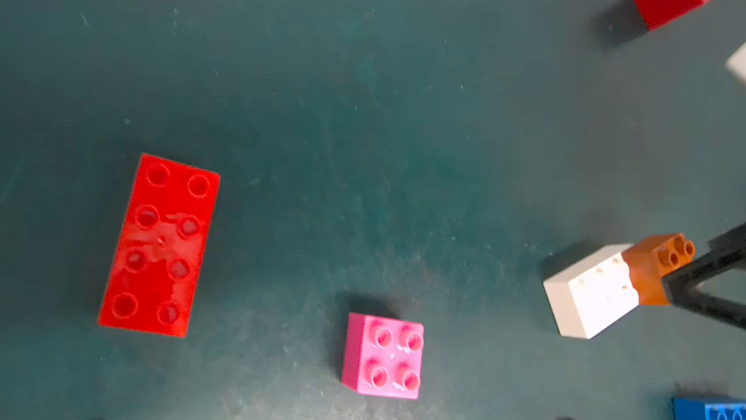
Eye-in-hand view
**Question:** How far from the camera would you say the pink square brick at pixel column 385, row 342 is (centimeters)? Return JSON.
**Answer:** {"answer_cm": 19.3}

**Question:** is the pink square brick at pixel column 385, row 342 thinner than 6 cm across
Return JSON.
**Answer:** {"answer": true}

